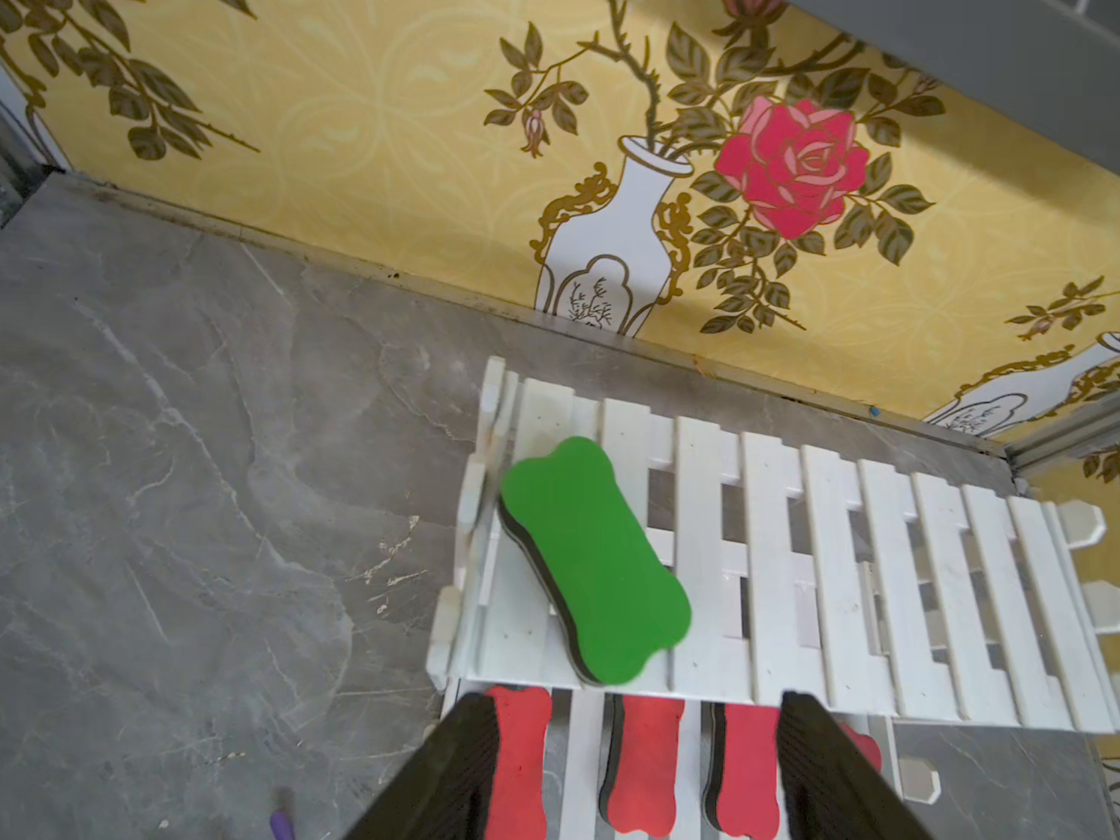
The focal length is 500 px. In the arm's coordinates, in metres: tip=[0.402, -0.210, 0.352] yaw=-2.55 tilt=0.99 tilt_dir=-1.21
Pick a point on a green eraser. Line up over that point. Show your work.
Green eraser: pixel (618, 595)
Where the gripper would land: (506, 719)
Gap right in the picture ≈ 0.013 m
Gap up in the picture ≈ 0.032 m
Picture right, in the arm's axes = (cos(yaw), sin(yaw)) = (cos(-2.55), sin(-2.55)) = (-0.830, -0.558)
Picture up, in the arm's axes = (-sin(yaw), cos(yaw)) = (0.558, -0.830)
Move = gap right × picture right + gap up × picture up = 0.013 × (-0.830, -0.558) + 0.032 × (0.558, -0.830) = (0.007, -0.034) m
Target = tip + move = (0.402, -0.210) + (0.007, -0.034) = (0.409, -0.244) m
Distance to move = √(0.007² + (-0.034)²) = 0.035 m
Already lined up (within 0.02 m)? 0.035 ≥ 0.02, so no
